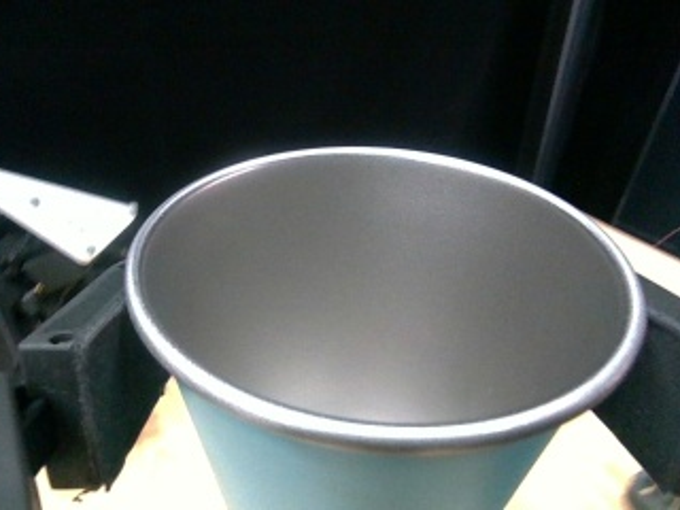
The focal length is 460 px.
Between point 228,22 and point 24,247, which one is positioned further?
point 228,22

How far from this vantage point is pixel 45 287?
241mm

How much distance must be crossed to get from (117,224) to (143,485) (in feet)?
0.523

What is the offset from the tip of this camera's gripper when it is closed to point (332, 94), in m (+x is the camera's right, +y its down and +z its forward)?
(-0.020, -0.349, 0.873)

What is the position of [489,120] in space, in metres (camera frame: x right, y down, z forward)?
(0.412, -0.374, 1.298)

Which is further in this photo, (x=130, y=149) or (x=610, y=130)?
(x=610, y=130)

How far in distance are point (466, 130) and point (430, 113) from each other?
0.155m

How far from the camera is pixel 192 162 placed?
870mm

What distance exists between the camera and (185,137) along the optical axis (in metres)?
0.841

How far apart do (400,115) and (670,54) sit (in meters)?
0.620

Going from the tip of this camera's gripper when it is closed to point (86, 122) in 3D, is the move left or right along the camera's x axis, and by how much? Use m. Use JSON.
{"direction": "left", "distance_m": 0.418}

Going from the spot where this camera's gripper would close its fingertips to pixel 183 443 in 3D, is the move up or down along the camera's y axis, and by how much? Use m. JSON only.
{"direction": "down", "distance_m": 0.118}

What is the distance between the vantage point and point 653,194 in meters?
1.283

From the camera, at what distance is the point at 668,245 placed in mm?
1348

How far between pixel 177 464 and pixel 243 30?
75.7 centimetres

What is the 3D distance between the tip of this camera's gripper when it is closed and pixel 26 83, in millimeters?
765

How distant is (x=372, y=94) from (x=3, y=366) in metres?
0.952

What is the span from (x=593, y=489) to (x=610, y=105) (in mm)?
1237

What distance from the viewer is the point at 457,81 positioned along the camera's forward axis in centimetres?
117.6

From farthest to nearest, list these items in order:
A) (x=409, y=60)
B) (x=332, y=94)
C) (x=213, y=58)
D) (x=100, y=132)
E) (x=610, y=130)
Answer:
(x=610, y=130), (x=409, y=60), (x=332, y=94), (x=213, y=58), (x=100, y=132)

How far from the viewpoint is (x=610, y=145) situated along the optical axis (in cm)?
126.0

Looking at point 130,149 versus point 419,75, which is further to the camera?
point 419,75

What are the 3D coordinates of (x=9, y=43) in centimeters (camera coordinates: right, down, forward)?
(-46.8, -30.0, 62.5)

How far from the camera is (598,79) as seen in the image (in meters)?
1.230

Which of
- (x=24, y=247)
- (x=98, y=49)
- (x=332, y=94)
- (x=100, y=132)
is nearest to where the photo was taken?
(x=24, y=247)

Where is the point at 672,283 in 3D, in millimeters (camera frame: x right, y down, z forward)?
(290, 25, 418)

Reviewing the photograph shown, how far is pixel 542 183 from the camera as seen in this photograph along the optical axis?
1.396m
